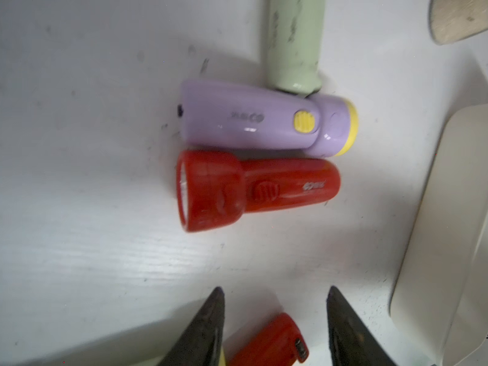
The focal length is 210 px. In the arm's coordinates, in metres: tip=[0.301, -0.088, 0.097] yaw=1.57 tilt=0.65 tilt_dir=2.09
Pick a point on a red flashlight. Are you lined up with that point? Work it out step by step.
Red flashlight: pixel (224, 187)
Going straight down, the gripper lands at: (219, 233)
Error right in the image ≈ -0.010 m, after correcting for the viewing angle (in raw pixels, the point is right of the landing spot)
Error up in the image ≈ 0.043 m
Image right, in the arm's axes = (cos(yaw), sin(yaw)) = (cos(1.57), sin(1.57)) = (0.001, 1.000)
Image up, in the arm's axes = (-sin(yaw), cos(yaw)) = (-1.000, 0.001)
Move = error right × image right + error up × image up = -0.010 × (0.001, 1.000) + 0.043 × (-1.000, 0.001) = (-0.043, -0.010) m
Goal = tip + move = (0.301, -0.088) + (-0.043, -0.010) = (0.258, -0.098) m
Distance to move = √((-0.043)² + (-0.010)²) = 0.044 m
Lined up (within 0.02 m)? 0.044 ≥ 0.02, so no
